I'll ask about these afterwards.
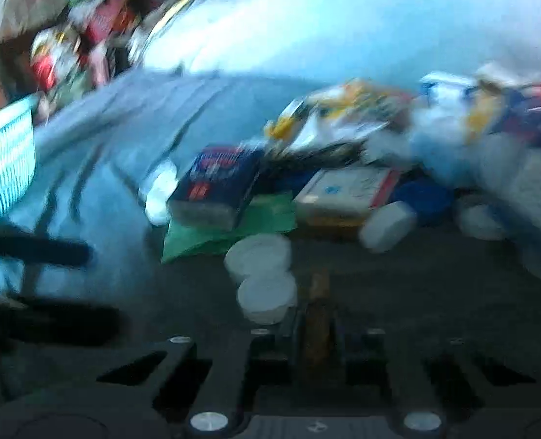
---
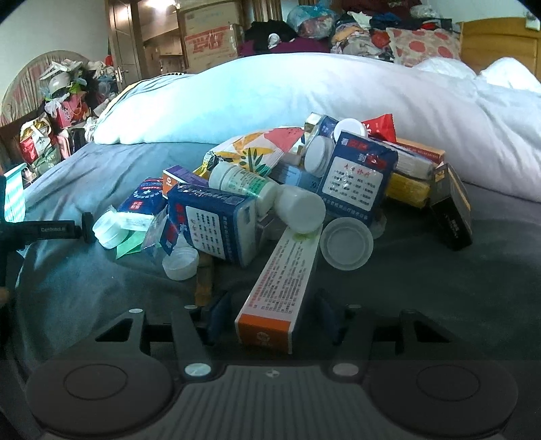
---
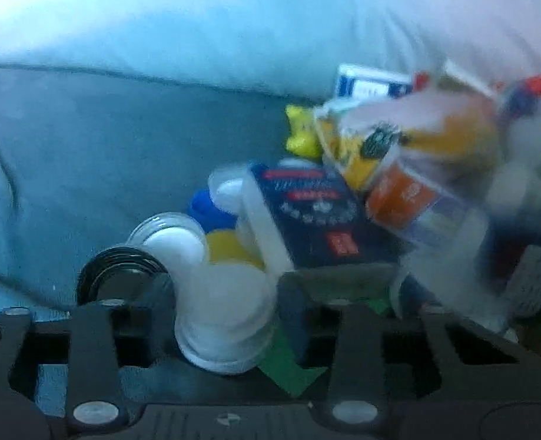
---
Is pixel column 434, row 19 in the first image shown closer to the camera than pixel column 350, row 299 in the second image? nope
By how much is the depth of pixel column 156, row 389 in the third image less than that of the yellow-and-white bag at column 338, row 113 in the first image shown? 12.7 cm
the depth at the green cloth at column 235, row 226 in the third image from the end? 24.7 cm
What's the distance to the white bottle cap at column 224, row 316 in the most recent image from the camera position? 16.1 cm
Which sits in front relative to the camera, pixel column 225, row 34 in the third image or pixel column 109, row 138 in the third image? pixel column 109, row 138 in the third image
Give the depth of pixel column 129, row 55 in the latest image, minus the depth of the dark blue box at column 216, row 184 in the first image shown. 16.7 cm
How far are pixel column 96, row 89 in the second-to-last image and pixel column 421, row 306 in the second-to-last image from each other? 256.2 cm
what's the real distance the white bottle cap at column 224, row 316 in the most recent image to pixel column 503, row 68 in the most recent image 39.2 cm
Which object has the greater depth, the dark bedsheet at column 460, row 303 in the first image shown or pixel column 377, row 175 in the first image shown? pixel column 377, row 175 in the first image shown
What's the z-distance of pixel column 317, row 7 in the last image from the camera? 40.4 cm
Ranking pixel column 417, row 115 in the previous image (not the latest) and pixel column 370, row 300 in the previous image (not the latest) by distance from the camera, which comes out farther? pixel column 417, row 115 in the previous image (not the latest)
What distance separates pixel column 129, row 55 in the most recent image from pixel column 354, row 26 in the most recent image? 23.4 cm
